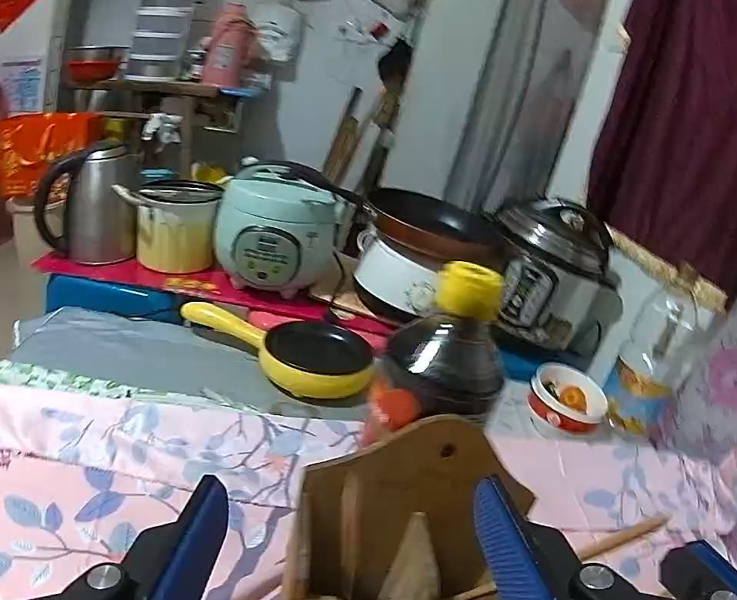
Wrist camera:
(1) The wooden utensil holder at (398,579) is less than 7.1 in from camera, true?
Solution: No.
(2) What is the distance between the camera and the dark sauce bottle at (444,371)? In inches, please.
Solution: 9.9 in.
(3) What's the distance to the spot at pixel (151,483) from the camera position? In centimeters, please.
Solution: 37.0 cm.
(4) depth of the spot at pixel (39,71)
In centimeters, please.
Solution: 154.3 cm.
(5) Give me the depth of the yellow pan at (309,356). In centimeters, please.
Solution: 59.8 cm.
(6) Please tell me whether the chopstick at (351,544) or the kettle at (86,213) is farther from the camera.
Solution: The kettle.
